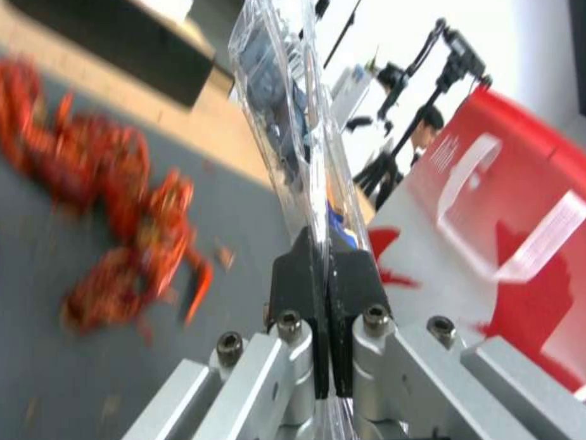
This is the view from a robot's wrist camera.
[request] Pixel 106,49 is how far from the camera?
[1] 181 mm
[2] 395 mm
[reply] 2
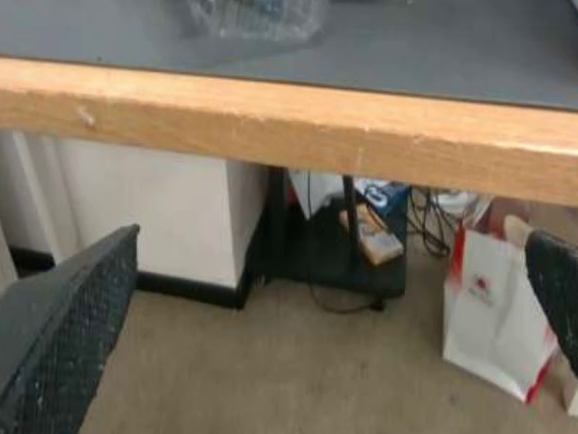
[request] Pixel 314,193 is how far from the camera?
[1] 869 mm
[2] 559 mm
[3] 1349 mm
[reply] 3
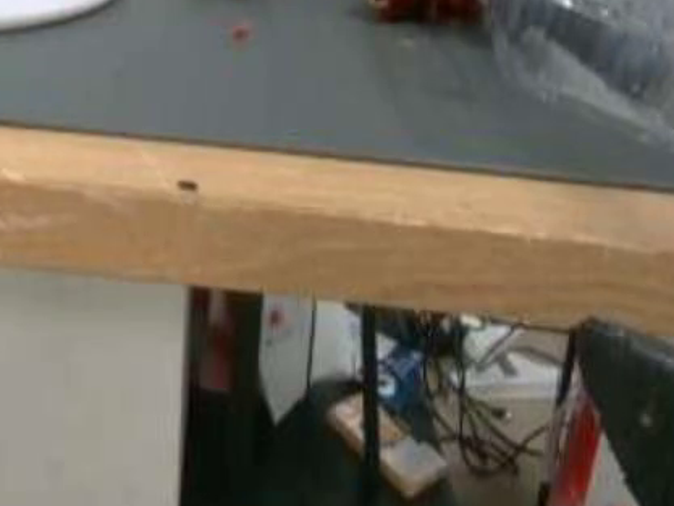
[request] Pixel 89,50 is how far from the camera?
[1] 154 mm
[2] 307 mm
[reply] 2
